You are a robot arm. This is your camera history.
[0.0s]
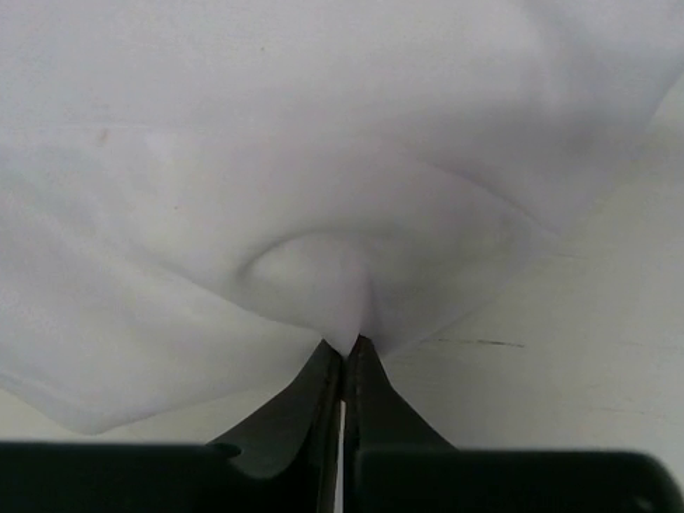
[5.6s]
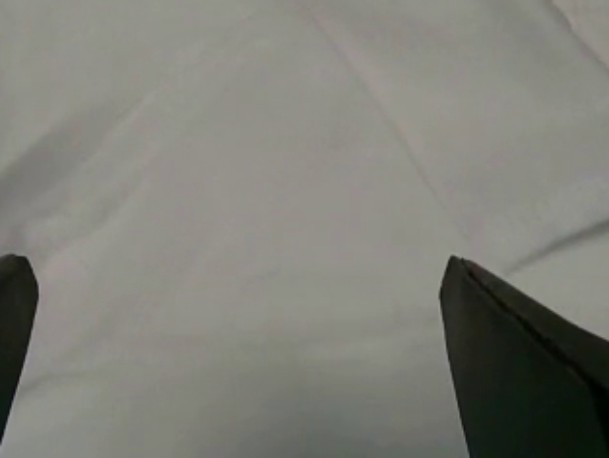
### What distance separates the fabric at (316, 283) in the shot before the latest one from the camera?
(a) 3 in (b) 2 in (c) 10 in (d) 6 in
d

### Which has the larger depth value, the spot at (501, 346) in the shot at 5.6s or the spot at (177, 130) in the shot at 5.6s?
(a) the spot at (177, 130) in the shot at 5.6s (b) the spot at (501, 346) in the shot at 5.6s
a

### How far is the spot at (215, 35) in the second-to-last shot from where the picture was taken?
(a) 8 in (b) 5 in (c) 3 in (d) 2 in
b

